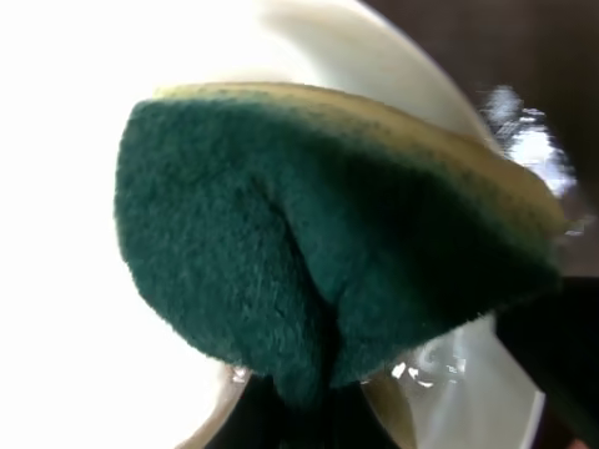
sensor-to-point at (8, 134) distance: 79 mm
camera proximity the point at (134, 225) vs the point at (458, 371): the point at (134, 225)
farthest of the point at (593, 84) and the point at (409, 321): the point at (593, 84)
